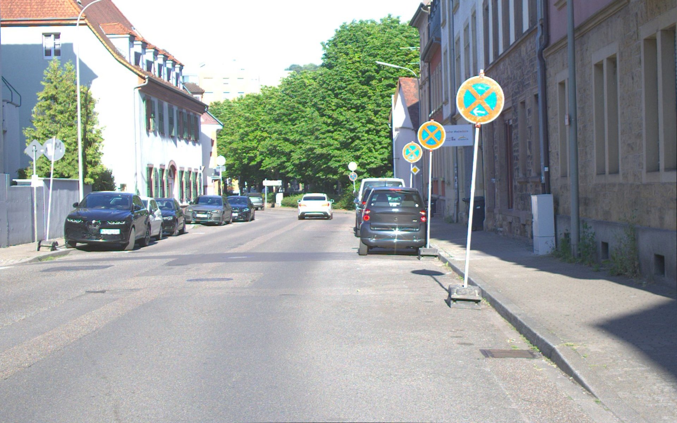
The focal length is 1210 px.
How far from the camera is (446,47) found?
58703 millimetres

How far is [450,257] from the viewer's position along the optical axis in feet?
83.0

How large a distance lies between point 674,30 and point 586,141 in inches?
220

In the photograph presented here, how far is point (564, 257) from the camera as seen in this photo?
2196 centimetres

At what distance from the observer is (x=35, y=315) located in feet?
52.6

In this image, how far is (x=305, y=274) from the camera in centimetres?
2155

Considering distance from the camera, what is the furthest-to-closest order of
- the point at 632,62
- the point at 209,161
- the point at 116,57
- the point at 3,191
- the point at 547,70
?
the point at 209,161, the point at 116,57, the point at 3,191, the point at 547,70, the point at 632,62

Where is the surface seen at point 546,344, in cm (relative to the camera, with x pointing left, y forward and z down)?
(-204, 1173, 132)

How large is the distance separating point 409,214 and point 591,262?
701 cm

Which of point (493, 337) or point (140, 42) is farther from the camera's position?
point (140, 42)

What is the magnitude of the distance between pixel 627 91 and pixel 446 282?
4.16 m

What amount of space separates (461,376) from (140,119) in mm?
48052

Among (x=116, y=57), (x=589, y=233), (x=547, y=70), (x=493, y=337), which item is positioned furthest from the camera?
(x=116, y=57)

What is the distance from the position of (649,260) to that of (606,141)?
373cm

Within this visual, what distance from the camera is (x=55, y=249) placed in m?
30.8

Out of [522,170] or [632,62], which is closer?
[632,62]

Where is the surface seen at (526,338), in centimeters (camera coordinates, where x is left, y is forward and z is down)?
(-204, 1297, 140)

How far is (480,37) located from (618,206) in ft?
70.2

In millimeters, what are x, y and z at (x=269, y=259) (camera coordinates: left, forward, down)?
(1396, 25417, 1091)

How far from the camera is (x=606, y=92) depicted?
20179 mm

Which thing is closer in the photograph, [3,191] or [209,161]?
[3,191]

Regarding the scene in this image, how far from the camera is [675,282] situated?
15.7 m

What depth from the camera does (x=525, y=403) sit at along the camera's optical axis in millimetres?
9128
